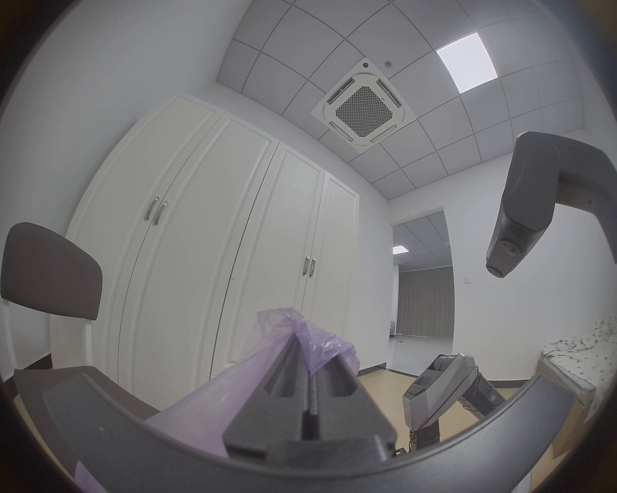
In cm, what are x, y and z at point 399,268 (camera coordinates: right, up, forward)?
(393.7, -92.3, 664.7)

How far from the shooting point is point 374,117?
61.63 inches

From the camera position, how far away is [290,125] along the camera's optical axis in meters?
1.882

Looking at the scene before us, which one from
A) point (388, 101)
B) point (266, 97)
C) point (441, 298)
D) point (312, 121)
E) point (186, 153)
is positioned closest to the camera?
point (186, 153)

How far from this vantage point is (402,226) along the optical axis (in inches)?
145.37

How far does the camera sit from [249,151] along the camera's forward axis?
2.784 ft

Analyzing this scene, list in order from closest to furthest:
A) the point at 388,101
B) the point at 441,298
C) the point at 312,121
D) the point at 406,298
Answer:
the point at 388,101 < the point at 312,121 < the point at 441,298 < the point at 406,298

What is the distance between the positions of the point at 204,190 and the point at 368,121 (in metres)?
1.985

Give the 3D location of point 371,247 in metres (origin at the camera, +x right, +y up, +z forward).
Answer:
(0.908, -0.011, 2.344)

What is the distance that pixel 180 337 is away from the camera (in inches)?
20.09

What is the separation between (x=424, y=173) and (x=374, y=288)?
196.8 centimetres

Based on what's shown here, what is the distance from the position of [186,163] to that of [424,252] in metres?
6.014

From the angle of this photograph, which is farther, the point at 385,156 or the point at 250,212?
the point at 385,156

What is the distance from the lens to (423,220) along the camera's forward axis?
3.288m

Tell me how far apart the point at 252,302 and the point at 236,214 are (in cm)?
41.8

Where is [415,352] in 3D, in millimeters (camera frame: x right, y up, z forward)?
(2444, -2418, 2993)

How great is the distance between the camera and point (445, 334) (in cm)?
440.0

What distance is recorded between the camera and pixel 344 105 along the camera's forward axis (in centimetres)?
151.0

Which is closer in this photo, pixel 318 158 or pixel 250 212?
pixel 250 212

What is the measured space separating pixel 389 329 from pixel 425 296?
4.774 m

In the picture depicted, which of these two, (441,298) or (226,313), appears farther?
(441,298)

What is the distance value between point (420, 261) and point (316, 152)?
5691 mm

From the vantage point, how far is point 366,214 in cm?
245.3
